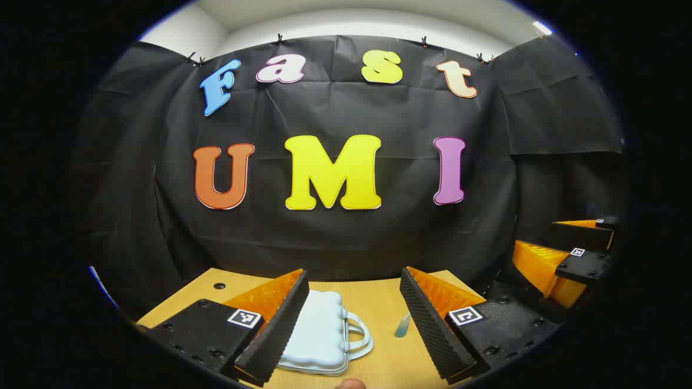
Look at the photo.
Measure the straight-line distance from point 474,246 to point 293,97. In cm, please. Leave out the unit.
102.4

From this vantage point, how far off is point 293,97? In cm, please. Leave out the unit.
62.7

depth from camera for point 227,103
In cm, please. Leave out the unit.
61.9

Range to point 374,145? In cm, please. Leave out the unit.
63.8

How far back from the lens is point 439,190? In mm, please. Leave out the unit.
641

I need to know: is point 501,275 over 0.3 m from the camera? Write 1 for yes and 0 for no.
1

